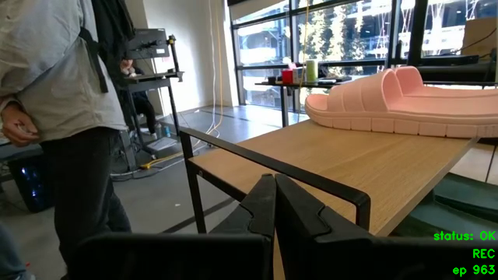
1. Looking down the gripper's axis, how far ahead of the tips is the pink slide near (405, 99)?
around 22.6 cm
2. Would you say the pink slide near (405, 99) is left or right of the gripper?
right
